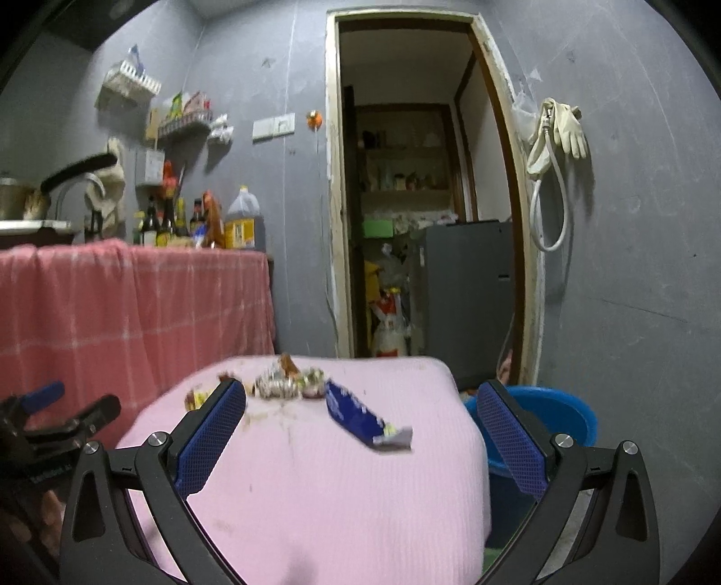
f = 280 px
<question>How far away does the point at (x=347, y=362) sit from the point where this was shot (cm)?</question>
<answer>53.2</answer>
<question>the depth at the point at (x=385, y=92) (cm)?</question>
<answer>180.6</answer>
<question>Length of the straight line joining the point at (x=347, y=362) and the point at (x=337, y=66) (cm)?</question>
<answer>112.0</answer>
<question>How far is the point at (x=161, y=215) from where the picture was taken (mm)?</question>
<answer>784</answer>
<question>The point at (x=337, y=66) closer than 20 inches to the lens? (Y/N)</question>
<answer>N</answer>
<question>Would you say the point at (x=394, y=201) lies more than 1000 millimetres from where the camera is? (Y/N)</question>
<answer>Y</answer>
